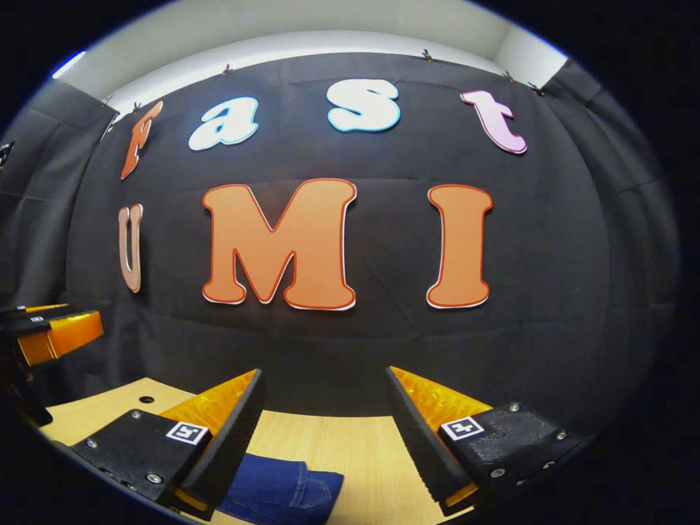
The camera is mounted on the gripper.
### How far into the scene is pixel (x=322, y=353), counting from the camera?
I'd estimate 51.6 cm.

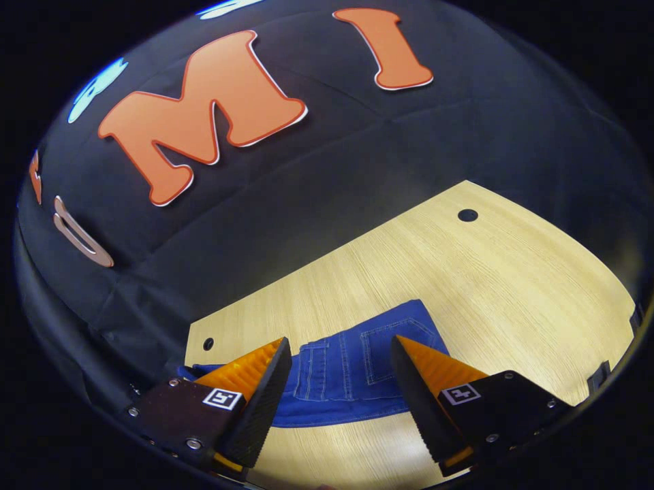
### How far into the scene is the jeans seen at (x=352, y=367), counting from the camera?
I'd estimate 30.7 cm.

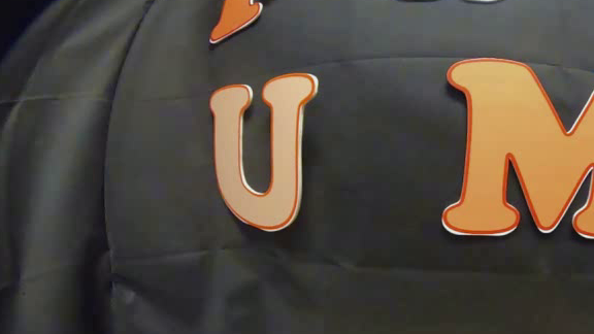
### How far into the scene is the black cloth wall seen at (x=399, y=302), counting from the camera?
I'd estimate 50.6 cm.

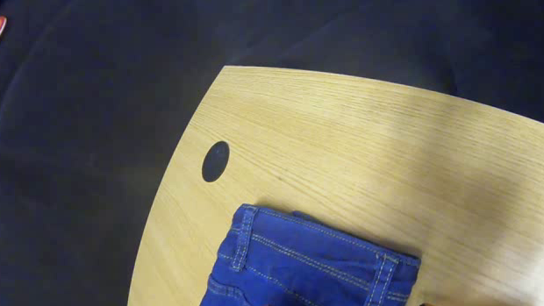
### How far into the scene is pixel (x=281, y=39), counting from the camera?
I'd estimate 46.4 cm.

